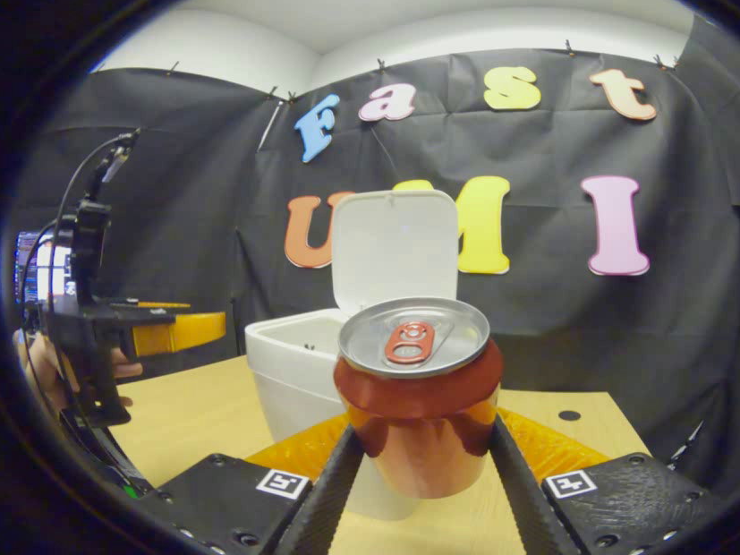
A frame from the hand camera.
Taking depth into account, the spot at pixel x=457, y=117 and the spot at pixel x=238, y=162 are 99 centimeters apart.
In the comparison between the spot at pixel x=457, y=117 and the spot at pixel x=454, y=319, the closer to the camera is the spot at pixel x=454, y=319.
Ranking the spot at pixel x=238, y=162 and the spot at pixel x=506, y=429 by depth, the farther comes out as the spot at pixel x=238, y=162.
